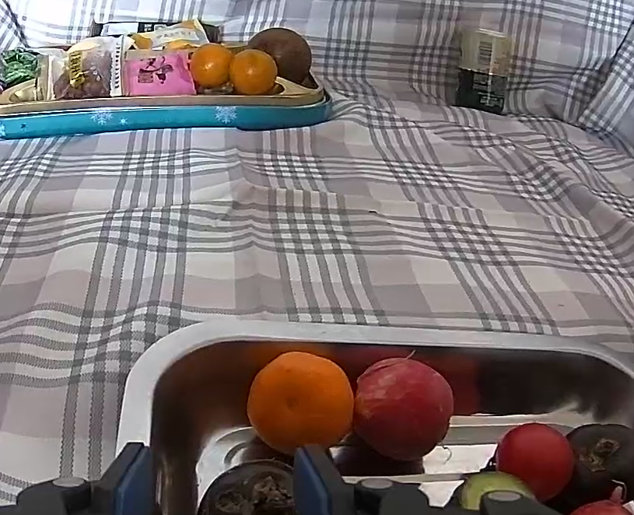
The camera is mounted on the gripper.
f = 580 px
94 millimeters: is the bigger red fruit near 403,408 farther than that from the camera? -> yes
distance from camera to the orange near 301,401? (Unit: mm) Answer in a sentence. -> From where the picture was taken, the orange near 301,401 is about 212 millimeters away.
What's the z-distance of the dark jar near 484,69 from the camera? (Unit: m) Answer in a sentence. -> The camera sees the dark jar near 484,69 at a depth of 0.589 meters.
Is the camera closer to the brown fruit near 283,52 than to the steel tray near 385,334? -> no
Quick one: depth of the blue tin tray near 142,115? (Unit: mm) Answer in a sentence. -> The depth of the blue tin tray near 142,115 is 436 millimeters.
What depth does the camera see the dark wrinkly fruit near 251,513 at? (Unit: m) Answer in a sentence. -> Looking through the camera, the dark wrinkly fruit near 251,513 is about 0.175 meters away.
